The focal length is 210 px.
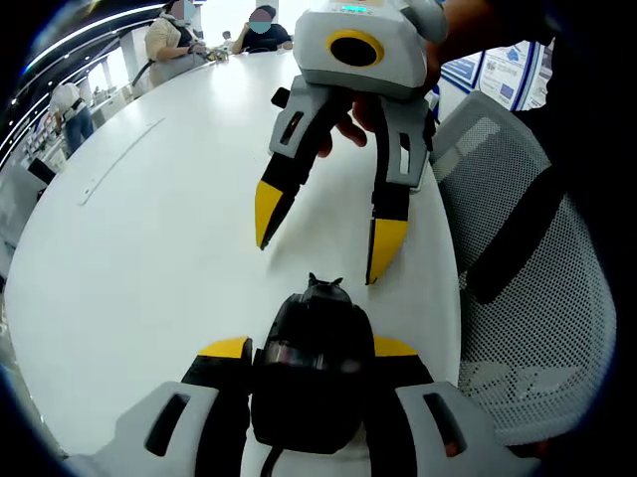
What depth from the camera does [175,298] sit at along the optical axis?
0.510ft

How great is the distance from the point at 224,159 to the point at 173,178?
0.08 m

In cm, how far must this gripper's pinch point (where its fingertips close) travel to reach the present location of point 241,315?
7.4

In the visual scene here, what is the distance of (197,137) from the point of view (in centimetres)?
29.8

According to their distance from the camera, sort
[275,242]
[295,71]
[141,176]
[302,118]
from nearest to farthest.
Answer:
[302,118] < [275,242] < [141,176] < [295,71]

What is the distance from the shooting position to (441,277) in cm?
18.5

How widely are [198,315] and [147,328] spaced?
0.06 metres

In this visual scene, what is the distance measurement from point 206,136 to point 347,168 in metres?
0.25

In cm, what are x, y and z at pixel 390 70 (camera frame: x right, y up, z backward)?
(3.9, 8.8, -7.5)

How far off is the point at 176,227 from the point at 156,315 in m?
0.10

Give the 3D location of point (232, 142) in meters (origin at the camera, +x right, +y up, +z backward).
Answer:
(-0.128, 0.156, -0.285)

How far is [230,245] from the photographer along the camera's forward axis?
0.19 meters

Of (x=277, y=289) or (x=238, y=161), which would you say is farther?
(x=238, y=161)

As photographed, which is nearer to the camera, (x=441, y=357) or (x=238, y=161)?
(x=441, y=357)

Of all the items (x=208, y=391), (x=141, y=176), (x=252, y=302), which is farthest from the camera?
(x=141, y=176)

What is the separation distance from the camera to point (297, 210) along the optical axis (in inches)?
8.49

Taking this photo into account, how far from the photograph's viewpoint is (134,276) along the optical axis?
160 millimetres

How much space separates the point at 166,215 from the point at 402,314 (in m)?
0.27

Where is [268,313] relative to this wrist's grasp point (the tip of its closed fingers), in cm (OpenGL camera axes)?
(-4.0, 0.1, -4.3)

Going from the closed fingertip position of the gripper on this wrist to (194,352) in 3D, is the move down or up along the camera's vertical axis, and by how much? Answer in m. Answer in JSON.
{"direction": "down", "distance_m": 0.031}

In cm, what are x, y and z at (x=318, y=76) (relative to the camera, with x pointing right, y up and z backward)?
(0.3, 10.1, -9.9)

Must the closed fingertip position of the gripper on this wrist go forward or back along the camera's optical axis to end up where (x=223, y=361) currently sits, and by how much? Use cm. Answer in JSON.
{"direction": "back", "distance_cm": 4.0}

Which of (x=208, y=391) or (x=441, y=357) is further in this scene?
(x=441, y=357)

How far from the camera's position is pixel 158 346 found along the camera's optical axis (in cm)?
12.9

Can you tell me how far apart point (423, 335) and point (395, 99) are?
18.6 centimetres

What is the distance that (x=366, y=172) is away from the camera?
0.26 metres

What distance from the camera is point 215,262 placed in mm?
178
